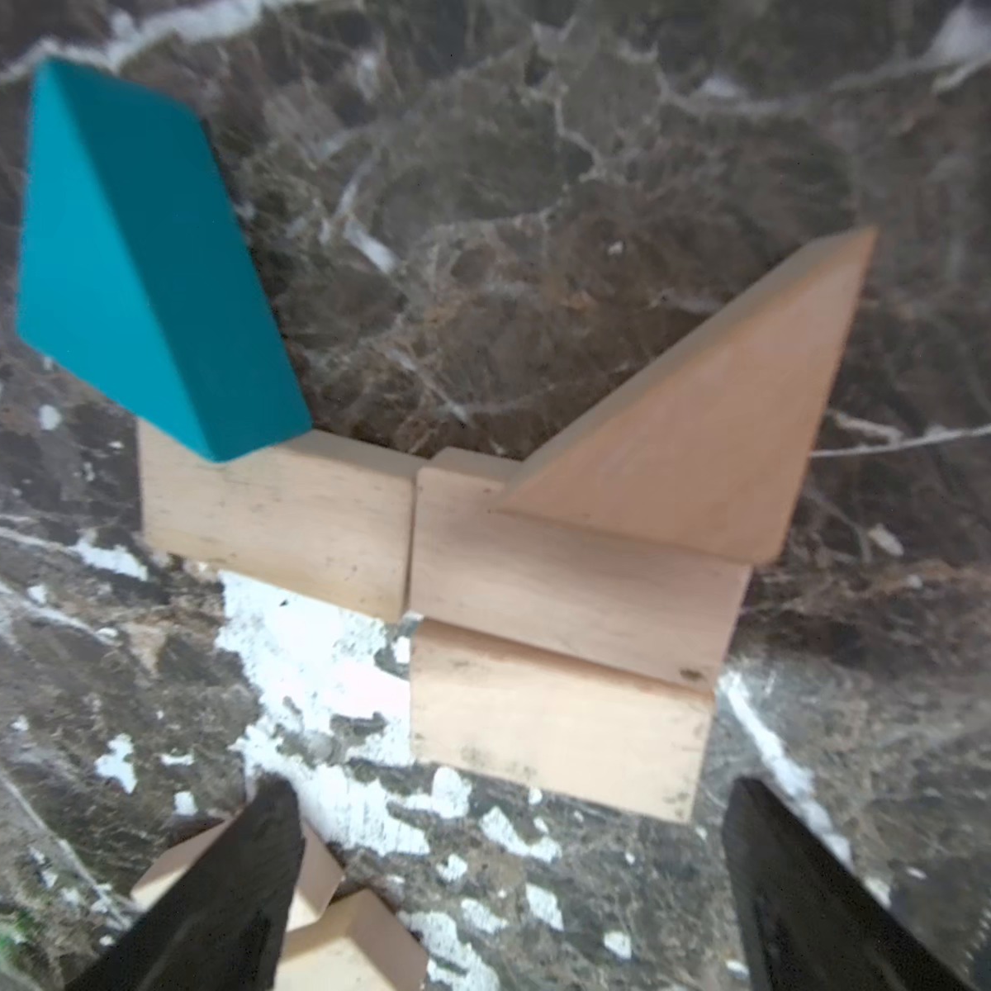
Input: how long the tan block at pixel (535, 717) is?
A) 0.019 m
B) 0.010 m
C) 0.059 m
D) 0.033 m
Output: C) 0.059 m
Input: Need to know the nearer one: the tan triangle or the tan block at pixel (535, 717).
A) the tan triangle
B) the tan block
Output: A) the tan triangle
